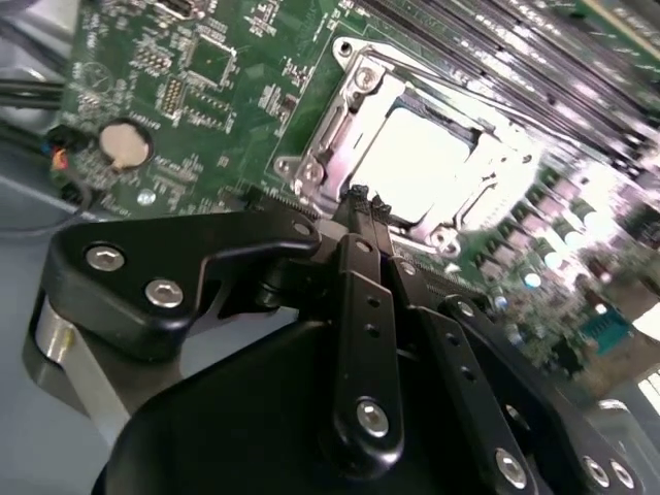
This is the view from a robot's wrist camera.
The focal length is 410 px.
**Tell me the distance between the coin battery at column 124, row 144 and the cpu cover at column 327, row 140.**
8.8 centimeters or so.

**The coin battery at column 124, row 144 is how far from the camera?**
Maybe 17.7 centimeters.

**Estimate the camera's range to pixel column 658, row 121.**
16.7 centimeters from the camera.

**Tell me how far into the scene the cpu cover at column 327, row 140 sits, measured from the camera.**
Roughly 17.4 centimeters.

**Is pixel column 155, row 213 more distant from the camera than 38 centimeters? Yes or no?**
No

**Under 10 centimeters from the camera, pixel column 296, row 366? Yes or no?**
Yes

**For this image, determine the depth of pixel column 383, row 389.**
The depth is 6.8 centimeters.

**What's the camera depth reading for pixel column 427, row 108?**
Roughly 16.7 centimeters.

